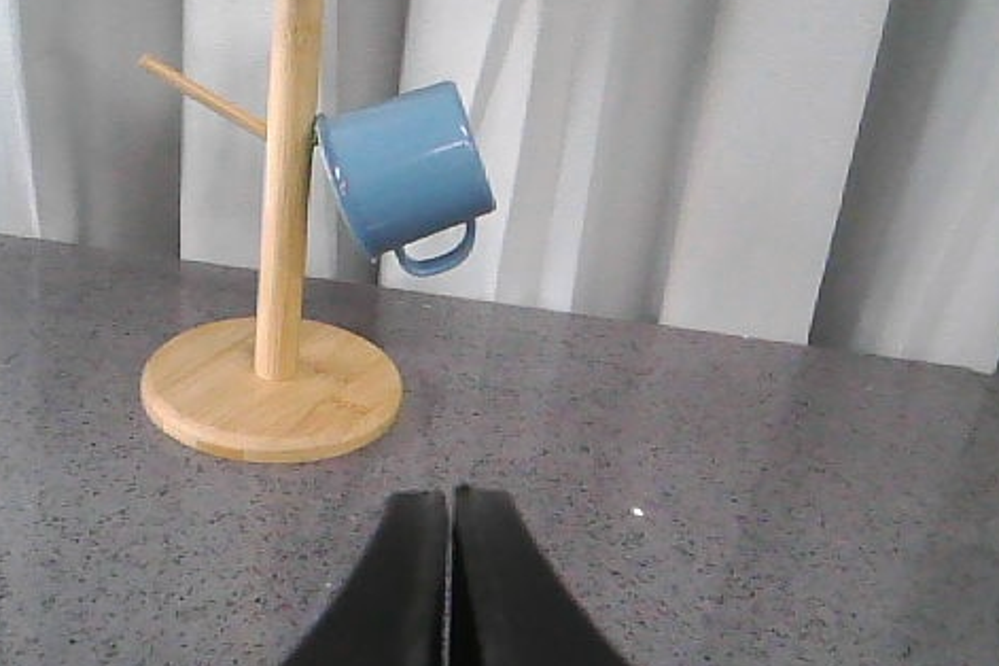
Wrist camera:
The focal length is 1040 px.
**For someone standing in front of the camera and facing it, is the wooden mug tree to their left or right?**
Right

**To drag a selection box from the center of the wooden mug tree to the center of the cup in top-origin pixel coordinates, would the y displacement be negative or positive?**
Negative

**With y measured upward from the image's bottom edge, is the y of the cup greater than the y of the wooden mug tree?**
Yes

